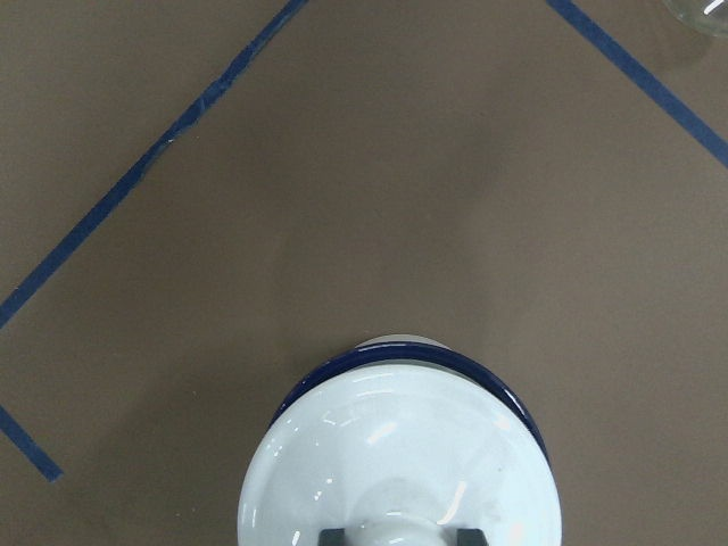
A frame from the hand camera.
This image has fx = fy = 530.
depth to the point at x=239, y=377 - 30.0 centimetres
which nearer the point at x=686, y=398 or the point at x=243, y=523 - the point at x=243, y=523
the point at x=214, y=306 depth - 30.2 centimetres
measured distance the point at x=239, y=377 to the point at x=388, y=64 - 19.6 centimetres
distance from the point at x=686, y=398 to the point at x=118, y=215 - 33.2 centimetres
